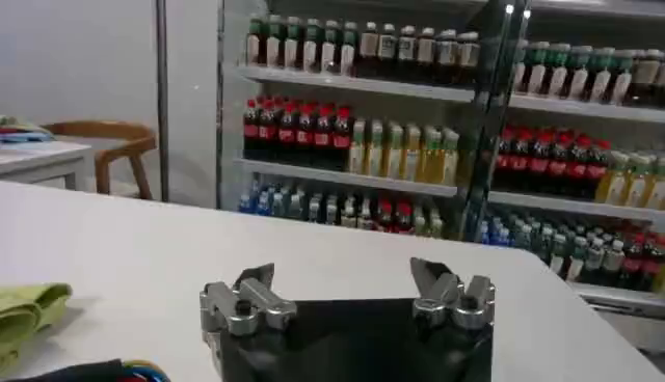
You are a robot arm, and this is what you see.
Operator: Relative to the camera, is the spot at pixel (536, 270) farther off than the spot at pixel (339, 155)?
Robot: no
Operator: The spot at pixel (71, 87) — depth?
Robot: 2.00 m
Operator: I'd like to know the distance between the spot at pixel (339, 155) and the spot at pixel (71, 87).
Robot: 1.75 m
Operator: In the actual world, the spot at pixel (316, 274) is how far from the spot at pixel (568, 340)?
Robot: 0.32 m
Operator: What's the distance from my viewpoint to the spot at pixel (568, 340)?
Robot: 0.40 m
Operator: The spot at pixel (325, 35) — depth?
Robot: 1.28 m
